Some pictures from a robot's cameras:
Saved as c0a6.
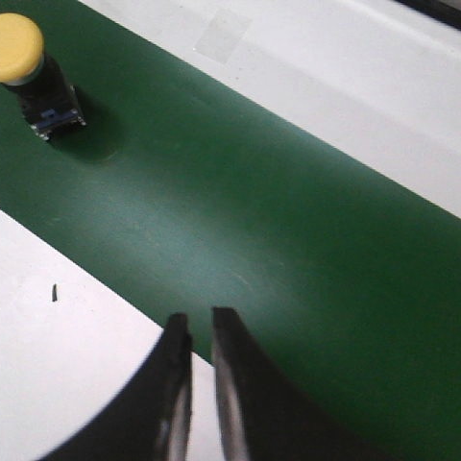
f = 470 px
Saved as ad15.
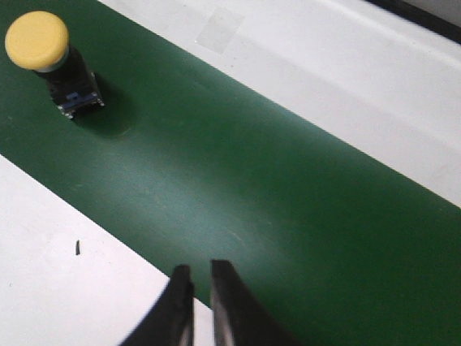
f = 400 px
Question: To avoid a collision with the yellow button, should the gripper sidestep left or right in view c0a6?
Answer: right

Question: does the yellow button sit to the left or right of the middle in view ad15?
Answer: left

